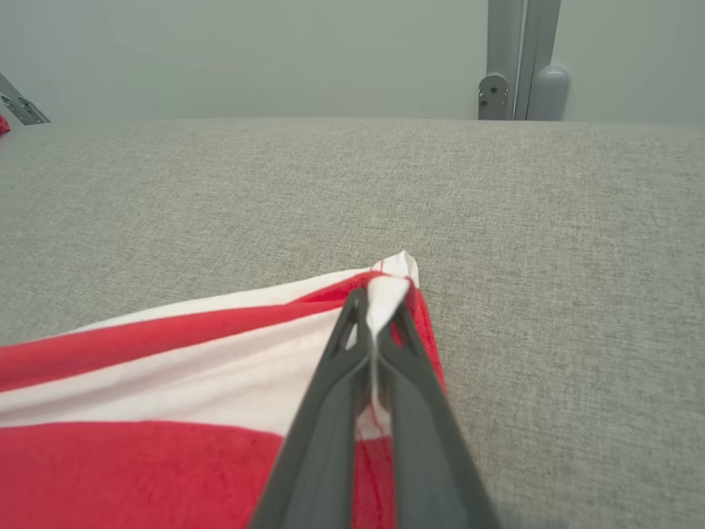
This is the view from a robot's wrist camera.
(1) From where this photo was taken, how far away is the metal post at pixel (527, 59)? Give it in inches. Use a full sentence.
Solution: Relative to the camera, the metal post at pixel (527, 59) sits at a depth of 17.6 inches.
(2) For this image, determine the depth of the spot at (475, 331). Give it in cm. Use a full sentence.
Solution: In this image, the depth of the spot at (475, 331) is roughly 14.8 centimeters.
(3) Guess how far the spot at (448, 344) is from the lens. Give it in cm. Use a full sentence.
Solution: The range from the camera to the spot at (448, 344) is 14.7 centimeters.
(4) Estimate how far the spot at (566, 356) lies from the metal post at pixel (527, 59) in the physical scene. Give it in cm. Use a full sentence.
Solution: As the crow flies, the metal post at pixel (527, 59) to the spot at (566, 356) is 43.5 centimeters.
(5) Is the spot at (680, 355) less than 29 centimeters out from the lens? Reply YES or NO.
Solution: YES
